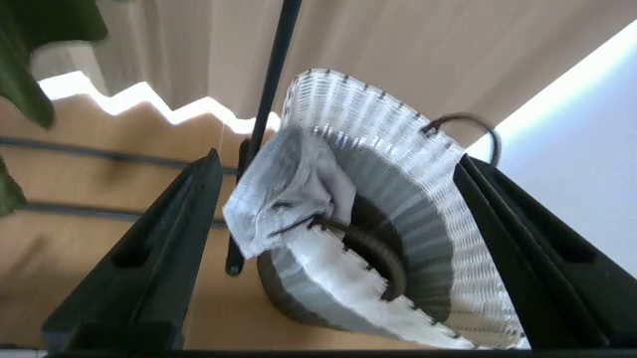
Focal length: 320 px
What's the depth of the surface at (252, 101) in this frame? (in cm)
89.4
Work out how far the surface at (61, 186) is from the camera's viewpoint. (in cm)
68.0
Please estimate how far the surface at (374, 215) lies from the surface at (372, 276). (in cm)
44.6
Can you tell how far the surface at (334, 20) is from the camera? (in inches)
27.3
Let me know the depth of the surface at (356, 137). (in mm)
656
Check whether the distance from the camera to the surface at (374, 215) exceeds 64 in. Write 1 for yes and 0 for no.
0
